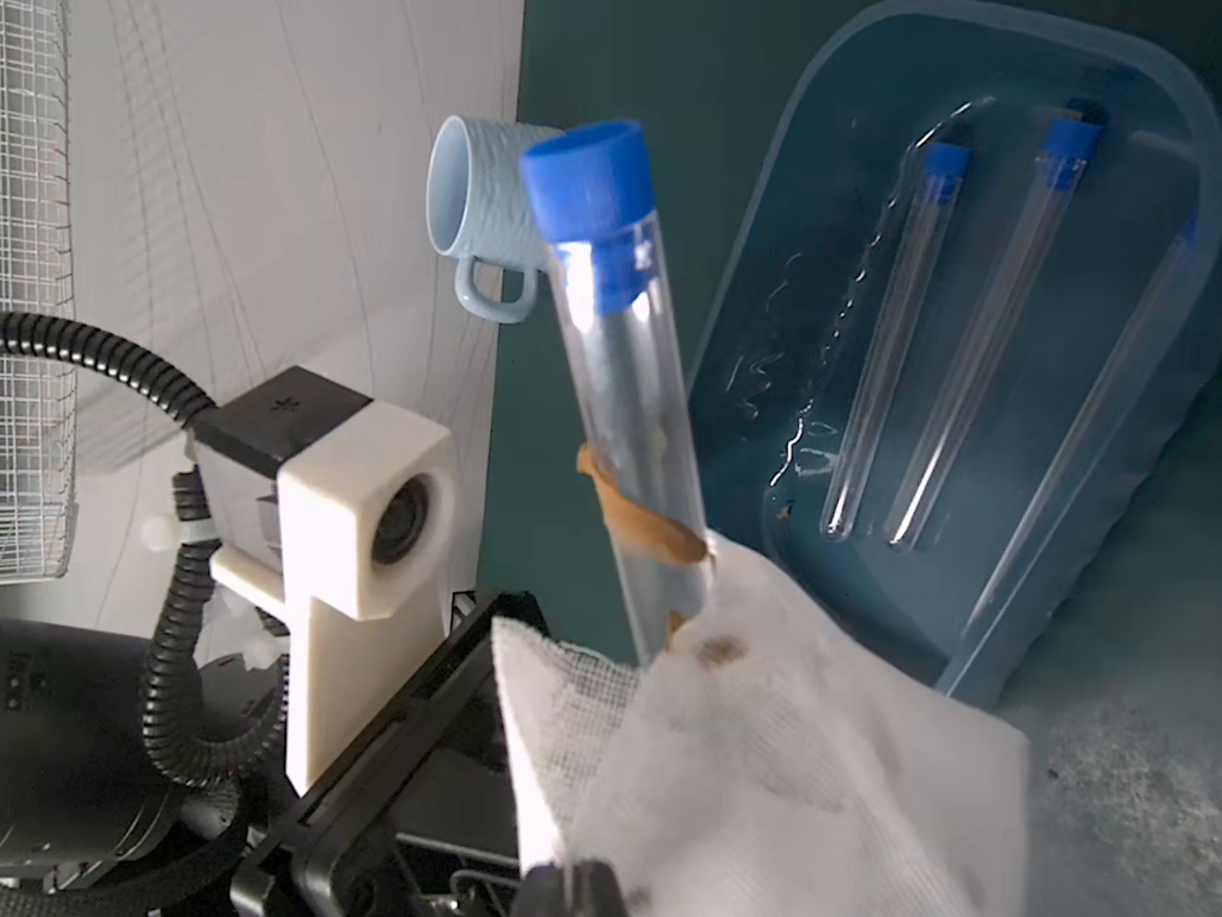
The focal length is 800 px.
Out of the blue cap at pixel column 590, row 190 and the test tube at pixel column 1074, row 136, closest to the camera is the blue cap.
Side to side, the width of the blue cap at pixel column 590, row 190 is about 1.5 cm.
